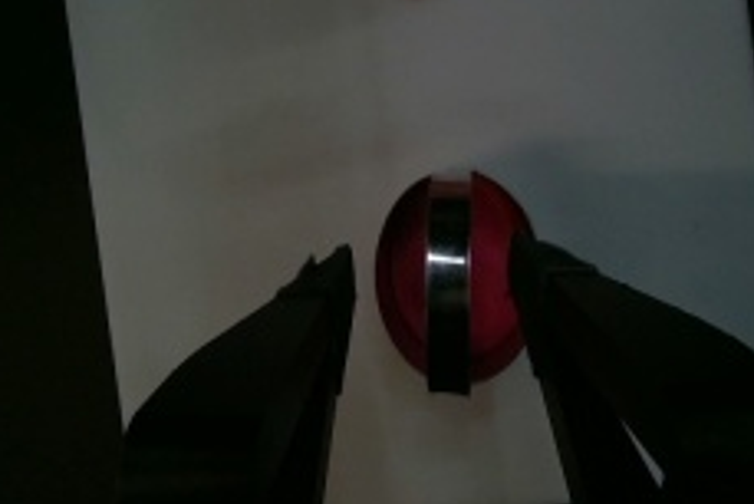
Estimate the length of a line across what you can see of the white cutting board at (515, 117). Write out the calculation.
Real size ≈ 26.5 cm
Edge pixels: (93, 175), (752, 85)
Apparent size = √((752 - 93)² + (175 - 85)²) = 665 px
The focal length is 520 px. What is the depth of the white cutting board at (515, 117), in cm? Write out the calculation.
Depth = focal length · real size / apparent size = 520 · 26.5 / 665 = 20.7 cm
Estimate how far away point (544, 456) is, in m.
0.20
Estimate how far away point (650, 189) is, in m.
0.20
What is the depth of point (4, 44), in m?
0.22
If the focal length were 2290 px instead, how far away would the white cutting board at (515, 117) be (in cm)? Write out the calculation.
Depth = focal length · real size / apparent size = 2290 · 26.5 / 665 = 91.3 cm
